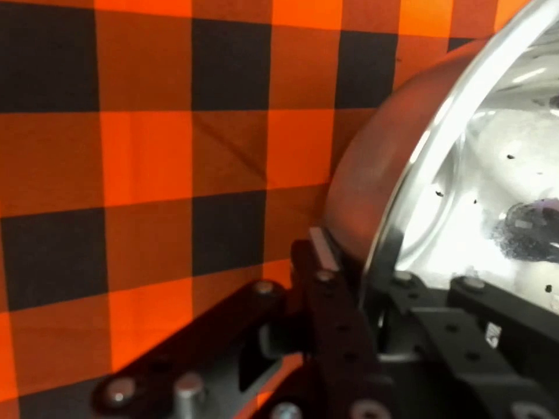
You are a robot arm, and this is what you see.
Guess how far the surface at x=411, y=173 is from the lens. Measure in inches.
Depth: 4.7 in.

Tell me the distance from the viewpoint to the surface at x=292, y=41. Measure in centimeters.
About 20.9 cm from the camera.

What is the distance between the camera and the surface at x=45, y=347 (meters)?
0.181 m from the camera.

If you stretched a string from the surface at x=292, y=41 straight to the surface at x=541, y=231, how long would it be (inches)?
Straight line: 6.1 in.

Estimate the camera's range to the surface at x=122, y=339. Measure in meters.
Approximately 0.198 m.

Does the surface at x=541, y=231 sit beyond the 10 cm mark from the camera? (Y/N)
Y.

